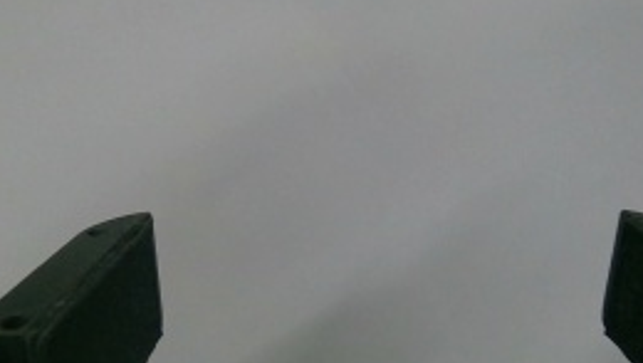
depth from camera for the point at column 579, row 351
~13.5cm
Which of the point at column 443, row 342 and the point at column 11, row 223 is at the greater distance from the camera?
The point at column 11, row 223
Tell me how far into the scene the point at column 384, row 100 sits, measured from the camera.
~18.4cm
